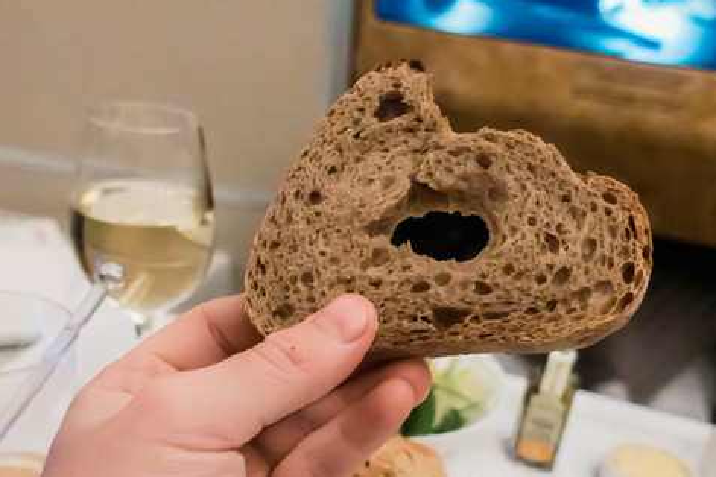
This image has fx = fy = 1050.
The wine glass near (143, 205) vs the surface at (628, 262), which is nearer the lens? surface at (628, 262)
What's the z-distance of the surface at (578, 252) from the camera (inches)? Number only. 13.1
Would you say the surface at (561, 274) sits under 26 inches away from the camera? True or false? true
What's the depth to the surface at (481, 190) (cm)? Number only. 34.8
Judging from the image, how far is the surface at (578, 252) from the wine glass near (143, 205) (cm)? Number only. 25.1
